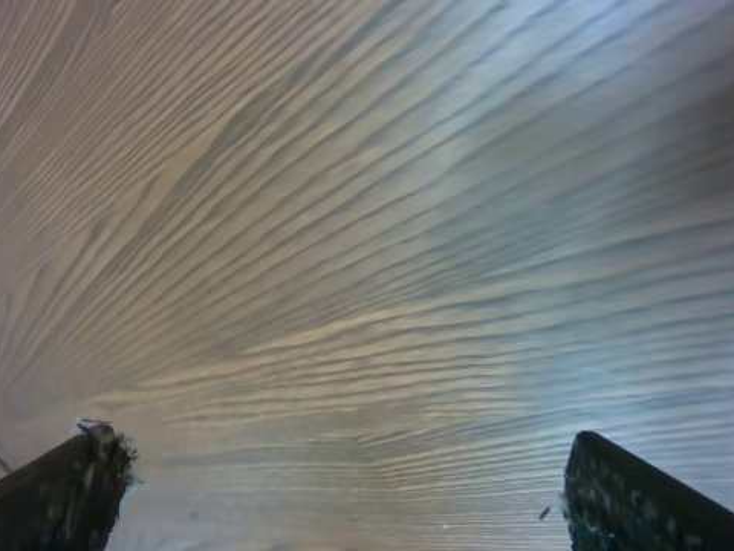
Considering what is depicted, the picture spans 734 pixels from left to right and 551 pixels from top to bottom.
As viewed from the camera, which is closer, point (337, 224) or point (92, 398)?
point (337, 224)

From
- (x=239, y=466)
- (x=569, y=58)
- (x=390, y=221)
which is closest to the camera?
(x=569, y=58)

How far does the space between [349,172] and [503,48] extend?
8.4 centimetres

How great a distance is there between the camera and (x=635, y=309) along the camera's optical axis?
0.644ft

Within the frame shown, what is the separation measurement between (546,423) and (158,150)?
0.253 meters

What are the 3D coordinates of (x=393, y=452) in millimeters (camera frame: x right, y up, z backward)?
(15, -103, -291)

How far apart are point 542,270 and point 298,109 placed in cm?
13.0

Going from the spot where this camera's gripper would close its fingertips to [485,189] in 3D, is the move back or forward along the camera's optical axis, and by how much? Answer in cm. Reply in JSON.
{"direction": "forward", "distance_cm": 10.9}

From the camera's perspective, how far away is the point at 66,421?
0.494 metres

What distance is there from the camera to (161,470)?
43.7 centimetres

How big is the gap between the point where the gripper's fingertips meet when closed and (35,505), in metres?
0.051

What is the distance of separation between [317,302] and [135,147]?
0.144 m

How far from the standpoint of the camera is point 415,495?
0.297 metres

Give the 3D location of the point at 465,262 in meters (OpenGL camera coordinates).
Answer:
(0.043, 0.006, -0.221)

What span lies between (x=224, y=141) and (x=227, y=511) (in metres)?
0.313

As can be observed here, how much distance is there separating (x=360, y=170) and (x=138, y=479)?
40.5cm

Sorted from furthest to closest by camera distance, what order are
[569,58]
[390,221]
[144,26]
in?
[144,26] → [390,221] → [569,58]

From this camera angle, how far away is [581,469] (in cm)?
9.1

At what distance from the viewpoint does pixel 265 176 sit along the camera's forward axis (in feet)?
0.832

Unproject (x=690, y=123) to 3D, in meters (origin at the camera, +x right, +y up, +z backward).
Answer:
(0.106, 0.050, -0.165)

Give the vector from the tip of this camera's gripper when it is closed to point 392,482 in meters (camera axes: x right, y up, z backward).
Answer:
(0.018, -0.092, -0.208)

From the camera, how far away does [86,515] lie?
7.8 cm

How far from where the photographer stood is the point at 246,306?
29.9cm

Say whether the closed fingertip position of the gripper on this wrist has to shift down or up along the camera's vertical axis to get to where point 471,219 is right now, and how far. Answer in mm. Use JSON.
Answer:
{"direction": "up", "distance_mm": 58}

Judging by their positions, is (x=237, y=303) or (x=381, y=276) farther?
(x=237, y=303)

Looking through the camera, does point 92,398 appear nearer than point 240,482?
No

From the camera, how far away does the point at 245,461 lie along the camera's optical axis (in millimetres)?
369
